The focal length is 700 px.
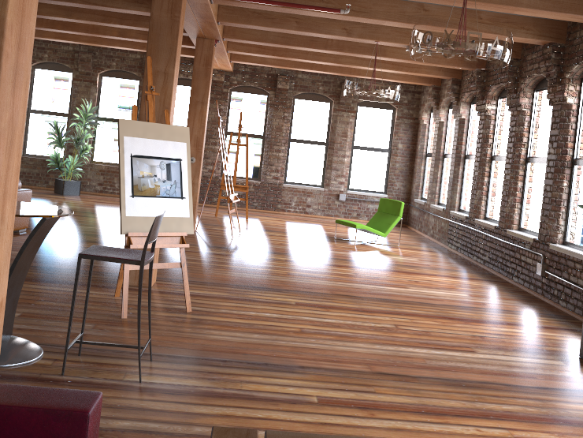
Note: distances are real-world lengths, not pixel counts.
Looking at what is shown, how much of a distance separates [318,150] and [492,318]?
9546 mm

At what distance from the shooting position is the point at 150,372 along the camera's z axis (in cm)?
444

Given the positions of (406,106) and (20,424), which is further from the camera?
(406,106)

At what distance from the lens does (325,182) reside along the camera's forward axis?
16161 mm

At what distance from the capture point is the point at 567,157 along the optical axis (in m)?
8.29

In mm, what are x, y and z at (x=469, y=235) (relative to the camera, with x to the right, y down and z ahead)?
(2950, 272, 11508)

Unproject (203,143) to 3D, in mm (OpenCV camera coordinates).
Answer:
(-1397, -1207, 11106)

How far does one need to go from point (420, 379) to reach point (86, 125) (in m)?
11.8

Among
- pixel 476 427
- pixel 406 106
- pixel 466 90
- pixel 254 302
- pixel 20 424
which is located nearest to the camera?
pixel 20 424

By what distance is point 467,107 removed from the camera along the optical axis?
495 inches

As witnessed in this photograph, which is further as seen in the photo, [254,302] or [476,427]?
[254,302]

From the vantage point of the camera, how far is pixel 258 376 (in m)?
4.57

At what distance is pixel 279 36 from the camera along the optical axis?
1096cm

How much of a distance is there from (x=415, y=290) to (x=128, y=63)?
32.6 feet

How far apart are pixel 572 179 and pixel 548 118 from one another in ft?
4.11

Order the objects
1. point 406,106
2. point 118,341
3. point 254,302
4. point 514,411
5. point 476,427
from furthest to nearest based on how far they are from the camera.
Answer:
point 406,106 → point 254,302 → point 118,341 → point 514,411 → point 476,427

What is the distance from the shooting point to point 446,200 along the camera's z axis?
1371cm

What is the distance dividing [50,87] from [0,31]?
1439 centimetres

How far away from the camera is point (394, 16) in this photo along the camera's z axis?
8.13 meters

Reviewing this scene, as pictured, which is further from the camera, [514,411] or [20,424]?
[514,411]

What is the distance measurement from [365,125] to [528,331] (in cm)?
1004

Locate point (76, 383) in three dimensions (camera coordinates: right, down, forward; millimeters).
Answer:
(-1227, 933, 4128)

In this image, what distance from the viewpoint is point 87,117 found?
589 inches
